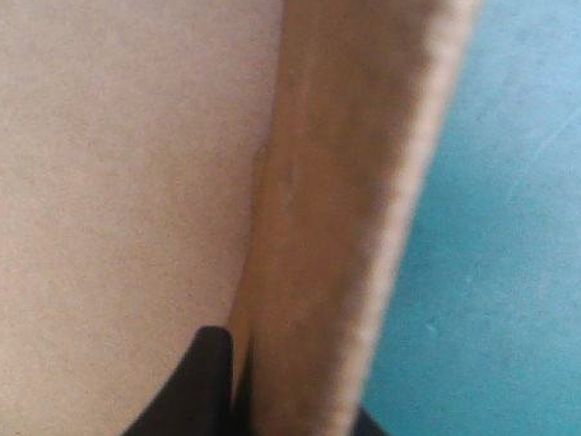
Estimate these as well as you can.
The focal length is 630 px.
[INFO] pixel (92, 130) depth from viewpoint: 16.3 centimetres
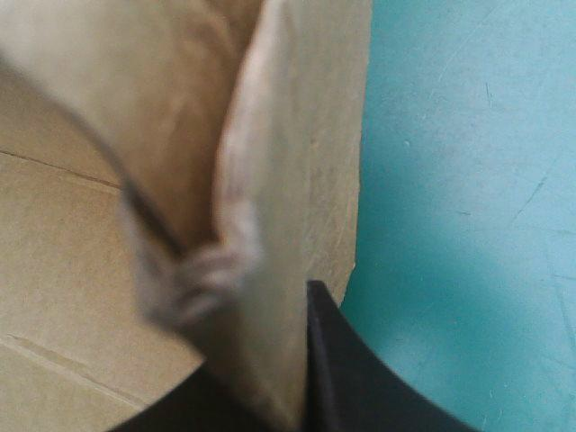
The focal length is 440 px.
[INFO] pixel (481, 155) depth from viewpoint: 23.1 centimetres
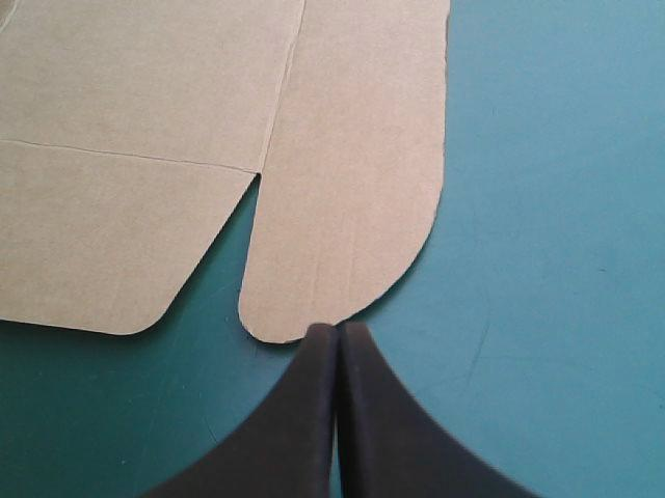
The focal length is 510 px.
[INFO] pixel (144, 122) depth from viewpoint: 30.4 centimetres
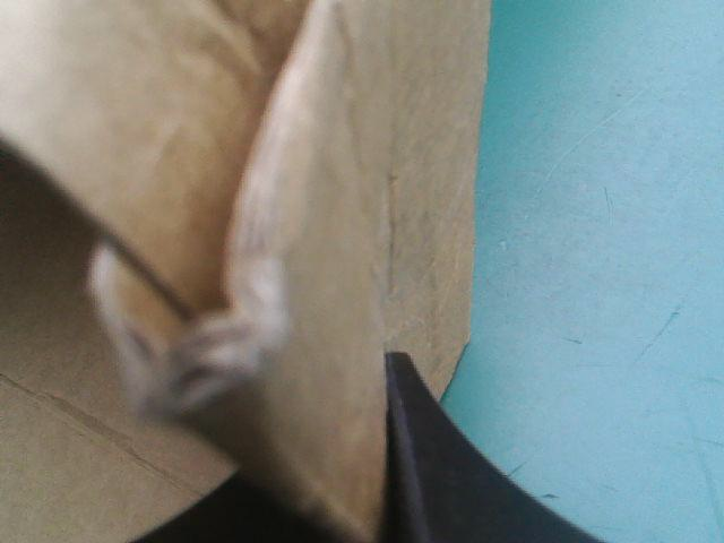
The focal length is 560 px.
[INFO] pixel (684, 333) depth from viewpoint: 20.9 centimetres
